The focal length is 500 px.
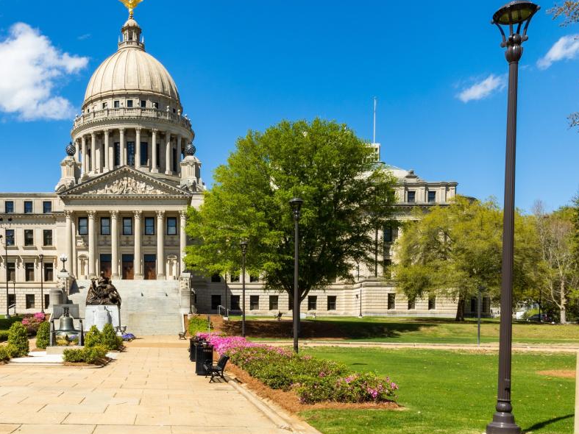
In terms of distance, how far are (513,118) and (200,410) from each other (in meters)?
10.2

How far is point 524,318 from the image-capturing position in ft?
265

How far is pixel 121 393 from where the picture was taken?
49.5 ft

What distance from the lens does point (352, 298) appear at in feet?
223

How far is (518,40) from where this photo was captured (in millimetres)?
10583

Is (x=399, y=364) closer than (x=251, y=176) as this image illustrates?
Yes

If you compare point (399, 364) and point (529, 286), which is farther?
point (529, 286)

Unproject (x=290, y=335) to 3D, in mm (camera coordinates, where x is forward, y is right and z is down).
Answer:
(39649, 30, 9238)

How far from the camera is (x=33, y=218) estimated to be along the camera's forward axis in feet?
233

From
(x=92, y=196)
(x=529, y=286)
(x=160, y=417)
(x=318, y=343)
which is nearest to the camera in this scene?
(x=160, y=417)

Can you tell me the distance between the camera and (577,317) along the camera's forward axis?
72641mm

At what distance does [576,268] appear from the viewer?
52.4 m

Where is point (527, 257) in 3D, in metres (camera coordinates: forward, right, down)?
(48.76, 22.40, 3.76)

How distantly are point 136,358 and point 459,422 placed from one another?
705 inches

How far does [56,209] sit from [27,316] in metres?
24.0

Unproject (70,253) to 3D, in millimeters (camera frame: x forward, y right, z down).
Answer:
(63796, -28033, 4672)

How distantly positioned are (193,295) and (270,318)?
32.0 ft

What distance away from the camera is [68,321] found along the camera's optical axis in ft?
104

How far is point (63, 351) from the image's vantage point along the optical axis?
2253 centimetres

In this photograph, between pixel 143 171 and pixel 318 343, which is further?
pixel 143 171

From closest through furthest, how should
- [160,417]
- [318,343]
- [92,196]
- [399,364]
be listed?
1. [160,417]
2. [399,364]
3. [318,343]
4. [92,196]

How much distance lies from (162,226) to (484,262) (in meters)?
38.3

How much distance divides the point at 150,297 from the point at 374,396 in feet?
143
